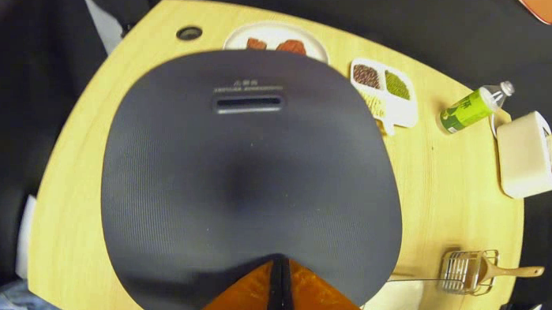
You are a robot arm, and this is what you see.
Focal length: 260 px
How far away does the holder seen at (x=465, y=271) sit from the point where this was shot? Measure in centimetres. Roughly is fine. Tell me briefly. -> Close to 30 cm.
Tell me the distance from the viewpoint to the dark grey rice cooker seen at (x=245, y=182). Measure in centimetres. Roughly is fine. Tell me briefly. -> Looks like 17 cm.
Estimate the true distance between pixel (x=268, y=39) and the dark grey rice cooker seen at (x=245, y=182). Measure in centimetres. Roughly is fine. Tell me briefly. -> Around 42 cm.
